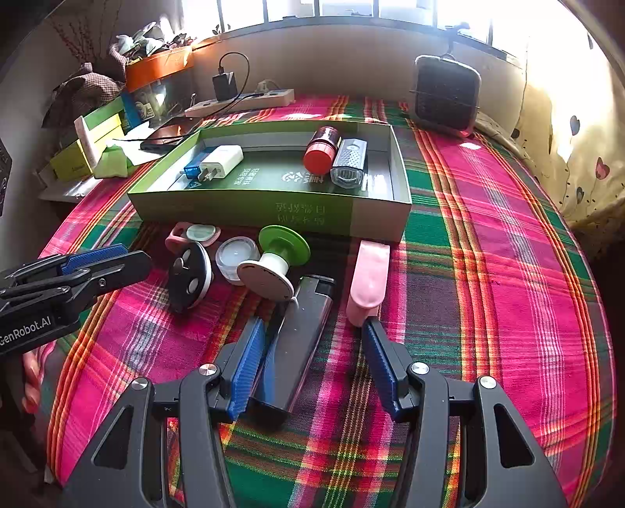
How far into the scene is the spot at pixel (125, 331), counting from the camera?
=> around 0.126 meters
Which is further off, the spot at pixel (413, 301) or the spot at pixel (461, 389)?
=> the spot at pixel (413, 301)
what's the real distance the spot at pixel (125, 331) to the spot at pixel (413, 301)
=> around 0.193 meters
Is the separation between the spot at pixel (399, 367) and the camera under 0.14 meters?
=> yes
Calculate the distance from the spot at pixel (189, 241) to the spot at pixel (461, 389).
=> around 0.171 meters
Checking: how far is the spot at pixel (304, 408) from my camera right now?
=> around 0.100 meters
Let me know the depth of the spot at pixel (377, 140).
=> around 0.237 meters
